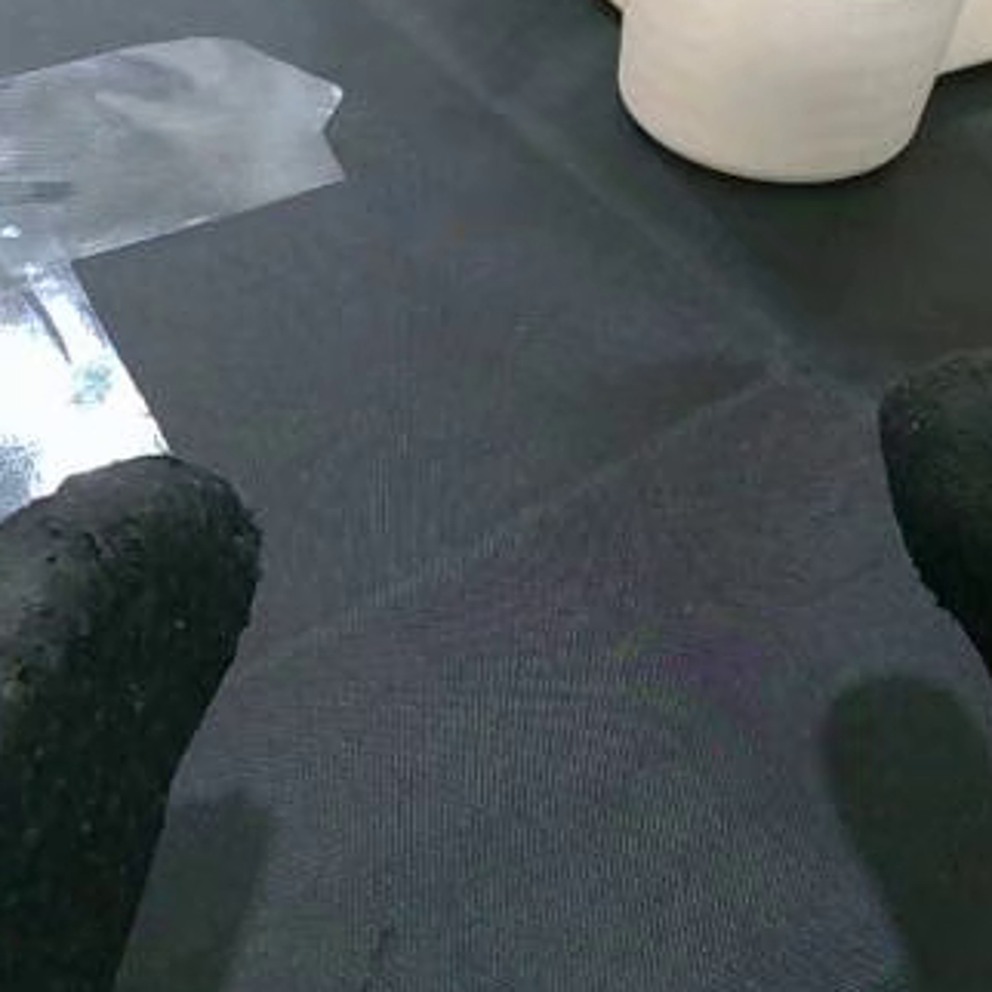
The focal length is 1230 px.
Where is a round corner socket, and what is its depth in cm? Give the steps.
Pixel: (765, 75)
Edges: (623, 12), (939, 63)
Size in the image = √((939 − 623)² + (63 − 12)²) = 320 px
Real size ≈ 5.4 cm
Depth = focal length × real size / size in the image = 1230 × 5.4 / 320 = 20.8 cm
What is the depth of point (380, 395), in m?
0.178
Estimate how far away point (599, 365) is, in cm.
18.4
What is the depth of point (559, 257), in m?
0.201
